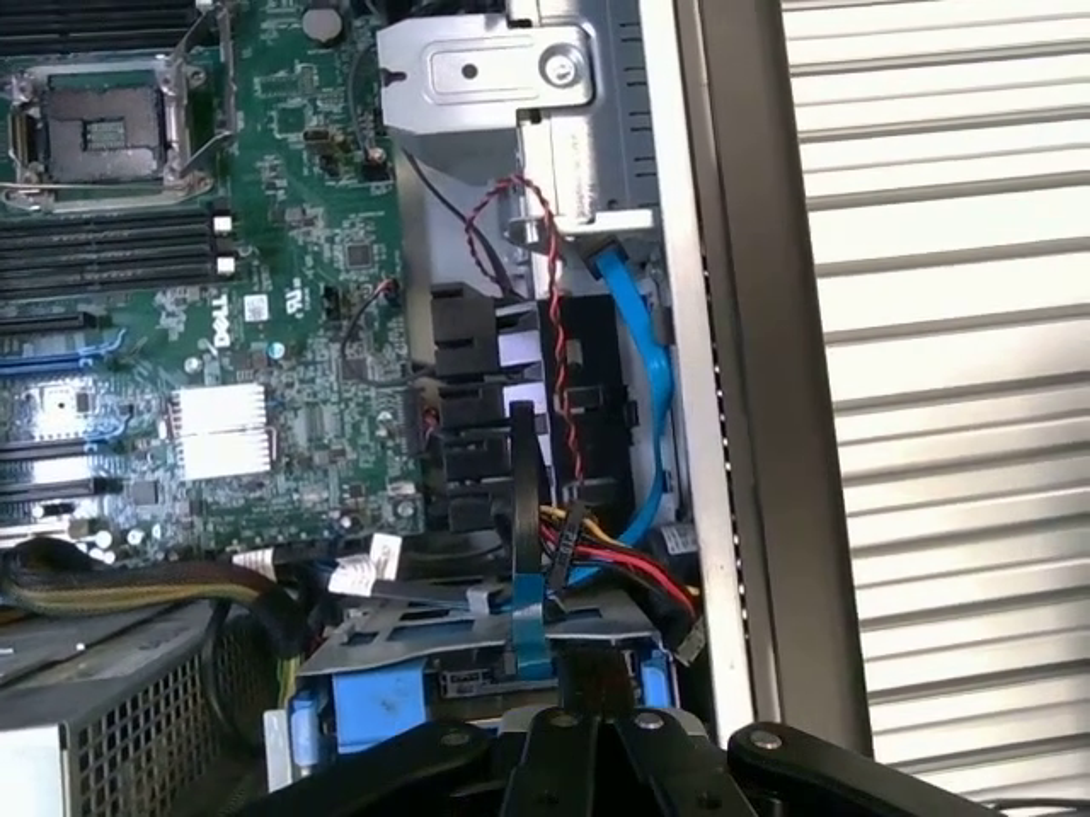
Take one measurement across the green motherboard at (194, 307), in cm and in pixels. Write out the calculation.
Real size ≈ 25.0 cm
Opposite edges: (175, 56), (213, 548)
Apparent size = √((213 − 175)² + (548 − 56)²) = 493 px
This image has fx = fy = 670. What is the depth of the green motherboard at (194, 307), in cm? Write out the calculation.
Distance = focal length × real size ÷ apparent size = 670 × 25.0 ÷ 493 = 34.0 cm
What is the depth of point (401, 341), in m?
0.345
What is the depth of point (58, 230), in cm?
33.5
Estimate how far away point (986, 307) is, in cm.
39.4
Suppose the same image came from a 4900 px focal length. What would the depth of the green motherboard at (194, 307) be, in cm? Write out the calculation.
Distance = focal length × real size ÷ apparent size = 4900 × 25.0 ÷ 493 = 248.5 cm
